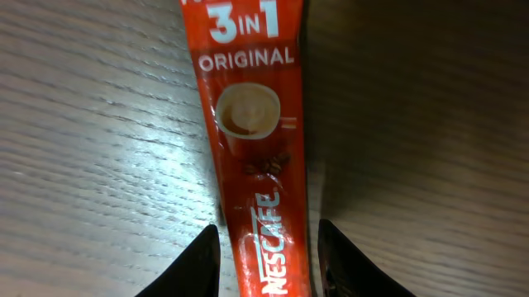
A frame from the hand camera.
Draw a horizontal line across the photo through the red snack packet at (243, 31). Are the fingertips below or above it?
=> below
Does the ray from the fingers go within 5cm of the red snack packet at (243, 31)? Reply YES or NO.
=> NO
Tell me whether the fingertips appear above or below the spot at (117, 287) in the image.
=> above
